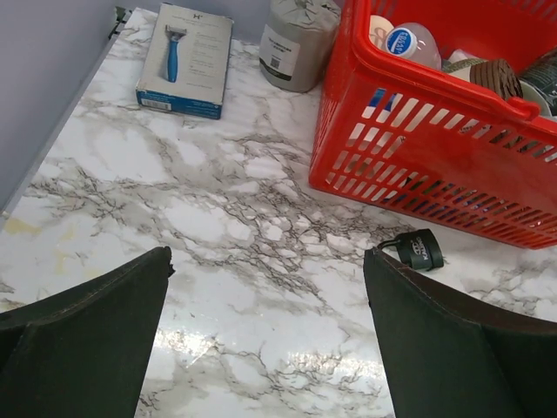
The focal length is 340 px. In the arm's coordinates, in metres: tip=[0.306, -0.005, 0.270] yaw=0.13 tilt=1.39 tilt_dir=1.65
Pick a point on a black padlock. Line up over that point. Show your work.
Black padlock: at (419, 248)
Spot straight below the gripper: (214, 343)
Error right in the picture ≈ 0.254 m
Error up in the picture ≈ 0.122 m
Picture right, in the arm's axes = (cos(yaw), sin(yaw)) = (cos(0.13), sin(0.13)) = (0.992, 0.130)
Picture up, in the arm's axes = (-sin(yaw), cos(yaw)) = (-0.130, 0.992)
Move = error right × picture right + error up × picture up = 0.254 × (0.992, 0.130) + 0.122 × (-0.130, 0.992) = (0.236, 0.154) m
Target = tip + move = (0.306, -0.005) + (0.236, 0.154) = (0.542, 0.149) m
Distance to move = √(0.236² + 0.154²) = 0.282 m
Lined up to begin with (within 0.02 m)? 0.282 ≥ 0.02, so no
